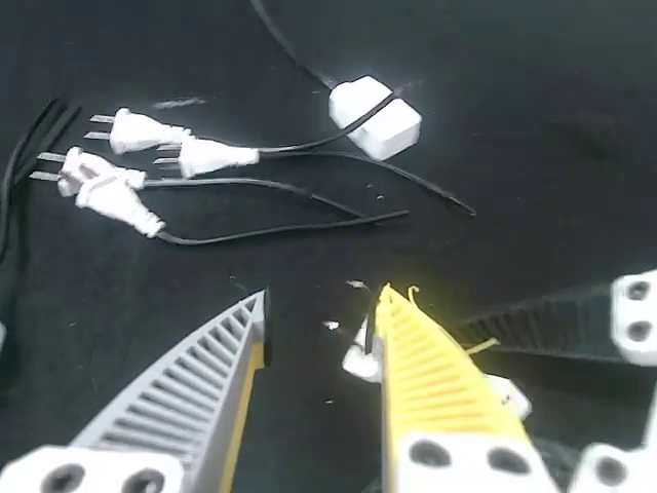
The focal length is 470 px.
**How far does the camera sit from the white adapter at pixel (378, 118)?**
0.275 m

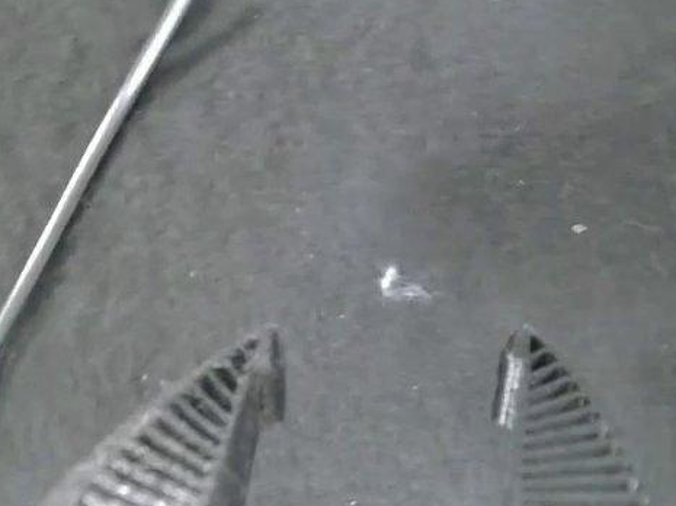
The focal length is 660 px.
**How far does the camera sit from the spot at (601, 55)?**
0.162 m

